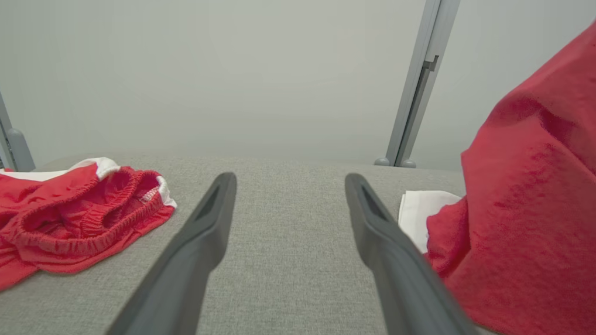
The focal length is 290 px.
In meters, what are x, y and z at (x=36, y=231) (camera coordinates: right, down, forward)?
(-0.204, 0.050, 0.218)

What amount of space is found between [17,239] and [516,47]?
2.789 feet

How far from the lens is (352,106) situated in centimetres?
68.2

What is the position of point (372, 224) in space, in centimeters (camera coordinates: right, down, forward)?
(2.1, 1.6, 8.0)

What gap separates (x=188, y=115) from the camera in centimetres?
69.7

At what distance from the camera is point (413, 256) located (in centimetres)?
7.1

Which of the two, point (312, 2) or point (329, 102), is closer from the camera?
point (312, 2)

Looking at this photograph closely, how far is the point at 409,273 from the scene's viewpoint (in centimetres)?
6.7

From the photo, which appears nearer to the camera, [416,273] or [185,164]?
[416,273]

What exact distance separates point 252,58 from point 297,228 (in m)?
0.47

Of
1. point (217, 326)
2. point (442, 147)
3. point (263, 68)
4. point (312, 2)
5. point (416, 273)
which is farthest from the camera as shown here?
point (442, 147)

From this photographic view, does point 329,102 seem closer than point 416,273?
No

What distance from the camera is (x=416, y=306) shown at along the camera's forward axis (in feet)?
0.20

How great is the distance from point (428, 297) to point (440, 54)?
2.254 feet

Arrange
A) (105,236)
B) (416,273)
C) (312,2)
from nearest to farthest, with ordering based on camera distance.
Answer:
1. (416,273)
2. (105,236)
3. (312,2)

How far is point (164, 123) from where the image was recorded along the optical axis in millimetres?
709

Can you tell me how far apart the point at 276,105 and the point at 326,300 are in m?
0.53

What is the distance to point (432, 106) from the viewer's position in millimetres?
681

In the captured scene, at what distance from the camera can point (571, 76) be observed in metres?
0.16

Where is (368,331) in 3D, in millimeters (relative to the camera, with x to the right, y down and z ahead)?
(49, 114, 199)

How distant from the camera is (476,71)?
2.085ft

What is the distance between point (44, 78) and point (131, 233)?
0.66 metres

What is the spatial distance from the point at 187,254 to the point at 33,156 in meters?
0.98
